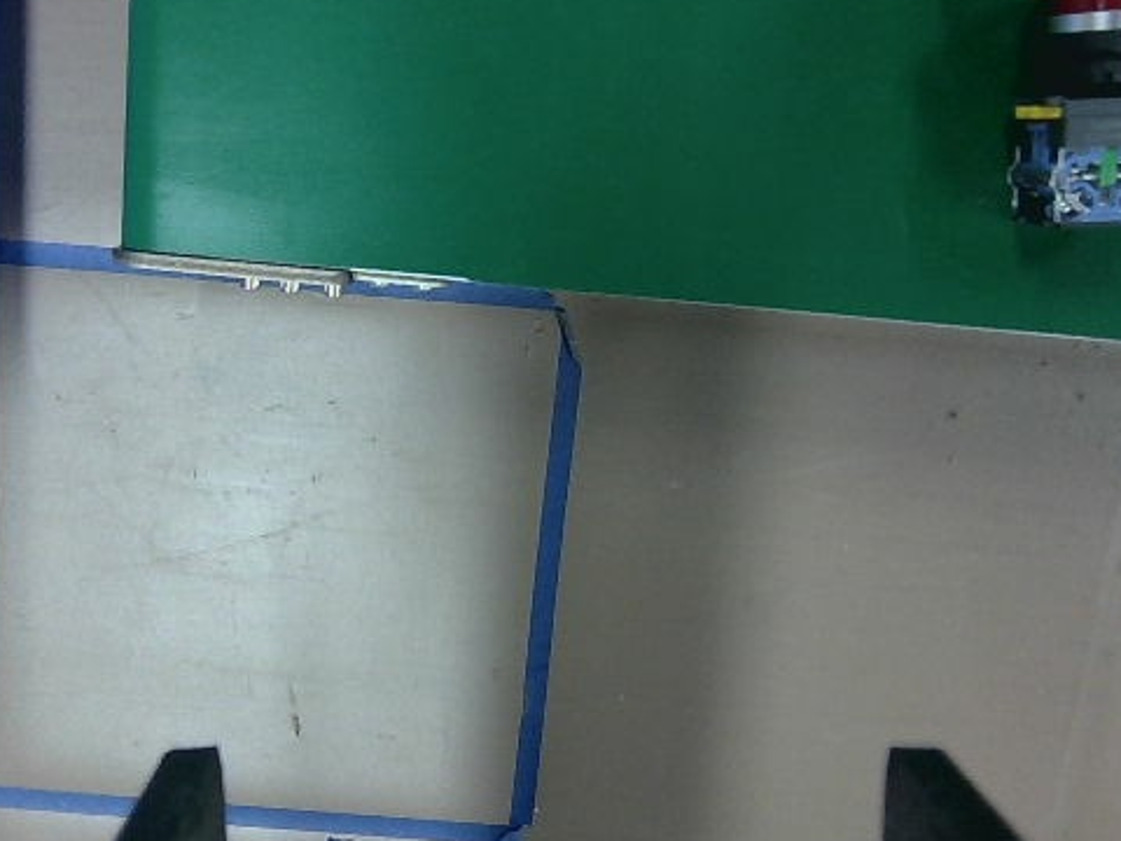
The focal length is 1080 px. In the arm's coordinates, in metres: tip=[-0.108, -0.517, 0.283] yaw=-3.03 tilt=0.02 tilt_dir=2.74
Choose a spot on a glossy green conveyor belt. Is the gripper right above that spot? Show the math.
Glossy green conveyor belt: at (533, 50)
Spot straight below the gripper: (504, 432)
Gap right in the picture: about 0.010 m
Gap up in the picture: about 0.142 m
Picture right, in the arm's axes = (cos(yaw), sin(yaw)) = (cos(-3.03), sin(-3.03)) = (-0.994, -0.111)
Picture up, in the arm's axes = (-sin(yaw), cos(yaw)) = (0.111, -0.994)
Move = gap right * picture right + gap up * picture up = 0.010 * (-0.994, -0.111) + 0.142 * (0.111, -0.994) = (0.006, -0.142) m
New position = tip + move = (-0.108, -0.517) + (0.006, -0.142) = (-0.102, -0.659) m
Distance to move = sqrt(0.006^2 + (-0.142)^2) = 0.142 m
Lined up (within 0.02 m)? 0.142 >= 0.02, so no
